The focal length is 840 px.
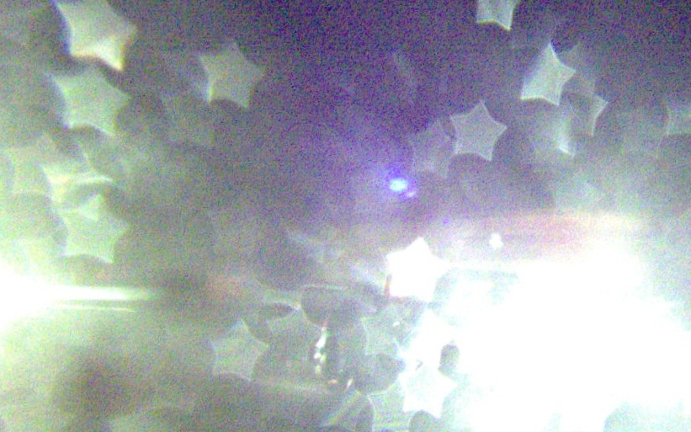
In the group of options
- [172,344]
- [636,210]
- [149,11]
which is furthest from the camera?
[636,210]

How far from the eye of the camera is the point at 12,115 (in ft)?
12.9

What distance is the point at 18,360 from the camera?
15.3m

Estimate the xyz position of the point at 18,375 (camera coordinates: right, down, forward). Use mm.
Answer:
(-4613, 2248, 12876)

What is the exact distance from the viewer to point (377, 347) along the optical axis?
8.93m

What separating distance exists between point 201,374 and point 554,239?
22.2 metres

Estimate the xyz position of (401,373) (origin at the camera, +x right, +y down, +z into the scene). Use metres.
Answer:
(0.59, 1.60, 8.73)

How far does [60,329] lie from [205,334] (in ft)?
17.1

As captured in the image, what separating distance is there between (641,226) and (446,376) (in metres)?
22.0

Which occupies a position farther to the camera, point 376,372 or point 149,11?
point 376,372

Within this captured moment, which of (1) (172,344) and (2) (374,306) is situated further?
(1) (172,344)

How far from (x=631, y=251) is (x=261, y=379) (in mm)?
21156

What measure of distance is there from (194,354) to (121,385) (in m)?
3.63

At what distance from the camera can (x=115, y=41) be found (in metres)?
1.41

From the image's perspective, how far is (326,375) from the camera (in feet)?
31.3

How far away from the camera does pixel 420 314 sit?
9333mm

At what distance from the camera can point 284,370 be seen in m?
10.0

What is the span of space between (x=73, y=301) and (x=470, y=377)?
1092 inches

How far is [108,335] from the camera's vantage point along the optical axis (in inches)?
804

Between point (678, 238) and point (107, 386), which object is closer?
point (107, 386)

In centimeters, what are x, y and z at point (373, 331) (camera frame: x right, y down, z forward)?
(32, 121, 901)

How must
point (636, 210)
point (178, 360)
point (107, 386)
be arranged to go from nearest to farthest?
point (107, 386)
point (178, 360)
point (636, 210)

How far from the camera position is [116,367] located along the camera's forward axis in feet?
44.0
